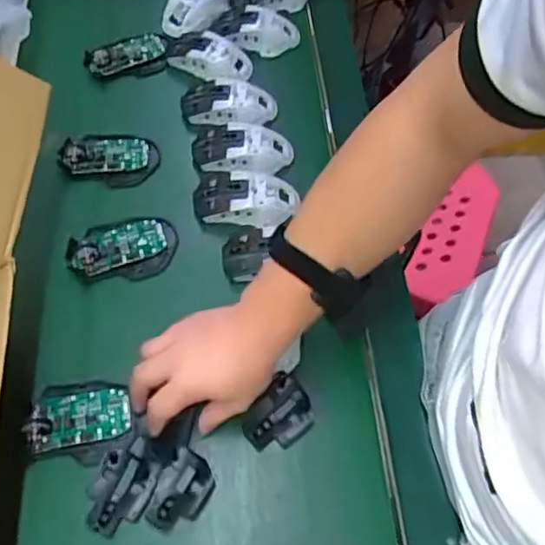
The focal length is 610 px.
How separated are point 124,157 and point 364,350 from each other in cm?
34.7

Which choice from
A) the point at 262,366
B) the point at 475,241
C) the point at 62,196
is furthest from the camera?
the point at 475,241

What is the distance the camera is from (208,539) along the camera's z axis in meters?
0.537

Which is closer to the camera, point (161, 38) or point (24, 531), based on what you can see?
point (24, 531)

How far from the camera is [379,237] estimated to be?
47.4cm

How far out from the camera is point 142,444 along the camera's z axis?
22.50 inches

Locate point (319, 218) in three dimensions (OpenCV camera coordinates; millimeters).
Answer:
(36, -42, 466)

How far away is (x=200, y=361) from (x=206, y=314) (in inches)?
1.79

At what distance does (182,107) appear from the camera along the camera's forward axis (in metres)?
0.726

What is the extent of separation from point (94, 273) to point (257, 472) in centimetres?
25.8

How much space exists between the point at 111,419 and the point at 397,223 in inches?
12.31

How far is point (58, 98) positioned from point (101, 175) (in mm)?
152

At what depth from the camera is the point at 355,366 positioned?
1.992ft

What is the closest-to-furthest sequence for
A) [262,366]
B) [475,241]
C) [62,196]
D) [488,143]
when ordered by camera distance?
[488,143], [262,366], [62,196], [475,241]

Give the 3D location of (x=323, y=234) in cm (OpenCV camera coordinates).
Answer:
(3.8, -2.9, 47.0)

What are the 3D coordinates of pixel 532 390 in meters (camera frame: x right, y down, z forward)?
(0.137, 0.061, 0.340)

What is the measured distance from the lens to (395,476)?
1.882ft

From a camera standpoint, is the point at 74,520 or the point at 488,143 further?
the point at 74,520

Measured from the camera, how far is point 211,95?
0.710 m

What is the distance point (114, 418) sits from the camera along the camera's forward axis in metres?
0.570

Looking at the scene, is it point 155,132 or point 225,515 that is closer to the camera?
point 225,515

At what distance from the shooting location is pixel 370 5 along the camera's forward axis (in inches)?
41.59

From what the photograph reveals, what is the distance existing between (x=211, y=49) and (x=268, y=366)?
0.433m
